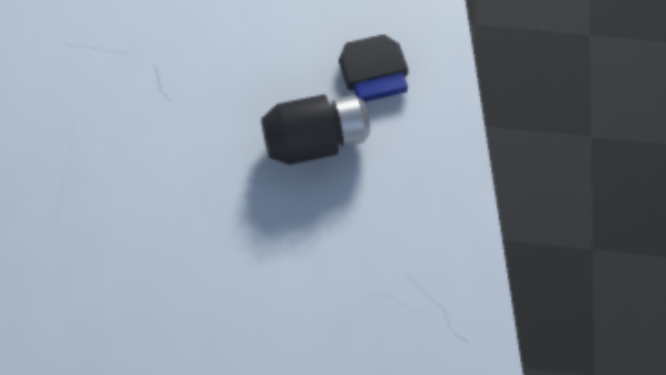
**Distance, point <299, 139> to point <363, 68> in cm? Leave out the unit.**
4.8

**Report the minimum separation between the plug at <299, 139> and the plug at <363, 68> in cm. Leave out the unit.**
0.5

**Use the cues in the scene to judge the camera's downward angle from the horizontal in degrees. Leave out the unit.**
66

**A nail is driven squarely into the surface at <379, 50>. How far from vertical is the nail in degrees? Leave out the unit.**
4

